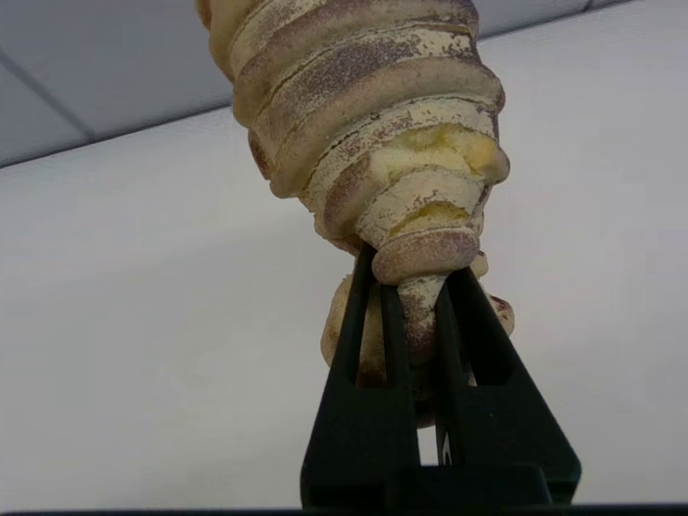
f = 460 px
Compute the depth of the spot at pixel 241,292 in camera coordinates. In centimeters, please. About 32.6 centimetres from the camera.
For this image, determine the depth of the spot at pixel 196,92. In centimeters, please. 34.8 centimetres, roughly.
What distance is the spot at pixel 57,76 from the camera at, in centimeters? About 30.3 centimetres.
